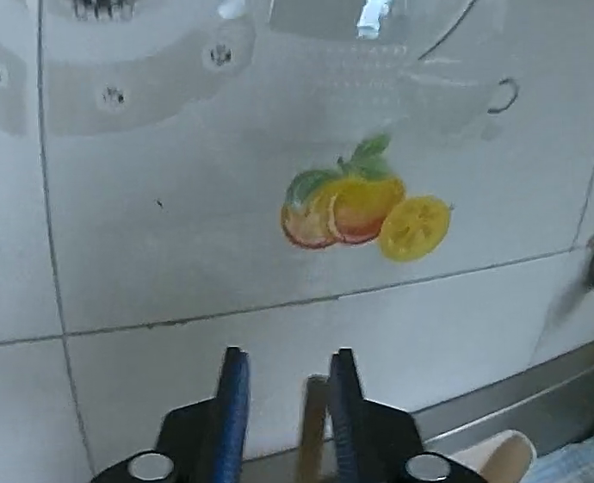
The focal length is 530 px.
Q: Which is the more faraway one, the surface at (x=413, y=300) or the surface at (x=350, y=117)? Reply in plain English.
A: The more distant is the surface at (x=413, y=300).
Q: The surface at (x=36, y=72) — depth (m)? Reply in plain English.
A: Roughly 0.165 meters from the viewpoint.
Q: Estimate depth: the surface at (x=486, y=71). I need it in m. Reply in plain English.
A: Roughly 0.246 meters from the viewpoint.
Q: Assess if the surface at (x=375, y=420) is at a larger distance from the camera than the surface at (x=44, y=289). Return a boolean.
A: false
